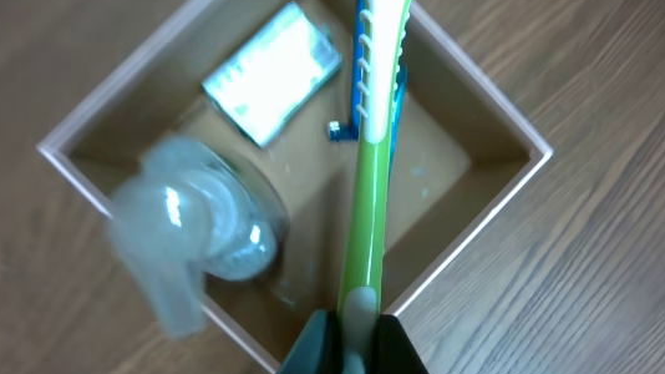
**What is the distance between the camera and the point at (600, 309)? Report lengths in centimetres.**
31.8 centimetres

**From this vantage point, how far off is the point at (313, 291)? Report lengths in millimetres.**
311 millimetres

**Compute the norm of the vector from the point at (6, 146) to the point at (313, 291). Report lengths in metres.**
0.250 metres

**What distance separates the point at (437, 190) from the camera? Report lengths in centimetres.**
31.2 centimetres

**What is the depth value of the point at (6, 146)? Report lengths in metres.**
0.306 metres

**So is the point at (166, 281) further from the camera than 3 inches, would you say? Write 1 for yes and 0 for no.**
1

